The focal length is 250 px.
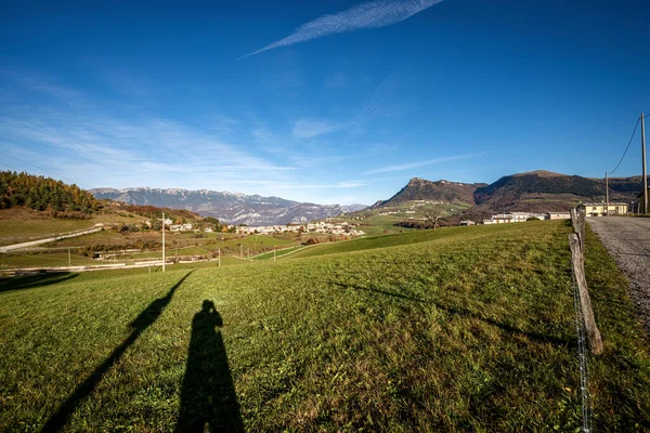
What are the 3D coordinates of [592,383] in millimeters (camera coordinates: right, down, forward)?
(4062, 2546, 3865)

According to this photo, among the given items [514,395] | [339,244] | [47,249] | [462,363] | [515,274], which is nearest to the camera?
[514,395]

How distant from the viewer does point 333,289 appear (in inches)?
464

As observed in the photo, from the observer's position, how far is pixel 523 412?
360cm

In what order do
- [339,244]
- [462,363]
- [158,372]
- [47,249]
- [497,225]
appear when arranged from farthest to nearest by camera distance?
[47,249], [339,244], [497,225], [158,372], [462,363]

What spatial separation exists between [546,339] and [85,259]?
106833 millimetres

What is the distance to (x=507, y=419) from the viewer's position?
3.53 m

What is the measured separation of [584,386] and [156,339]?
10162 mm

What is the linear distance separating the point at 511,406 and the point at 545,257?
11198 millimetres

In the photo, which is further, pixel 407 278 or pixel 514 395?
pixel 407 278

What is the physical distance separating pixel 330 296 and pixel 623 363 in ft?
26.6

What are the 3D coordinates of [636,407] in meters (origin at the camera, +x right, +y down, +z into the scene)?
(4.19, 2.57, 3.42)

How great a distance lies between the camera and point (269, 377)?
528 cm

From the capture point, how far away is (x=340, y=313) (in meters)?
8.54

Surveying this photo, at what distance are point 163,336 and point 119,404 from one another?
3.68 metres

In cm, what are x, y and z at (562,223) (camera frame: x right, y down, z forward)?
(2651, 79, 2833)

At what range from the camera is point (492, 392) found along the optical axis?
407cm

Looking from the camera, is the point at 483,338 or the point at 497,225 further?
the point at 497,225

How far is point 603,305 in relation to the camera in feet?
21.8

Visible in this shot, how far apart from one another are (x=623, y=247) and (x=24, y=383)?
25.1 meters

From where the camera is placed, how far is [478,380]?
439cm

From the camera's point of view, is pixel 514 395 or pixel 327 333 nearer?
pixel 514 395

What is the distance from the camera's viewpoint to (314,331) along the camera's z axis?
23.9ft
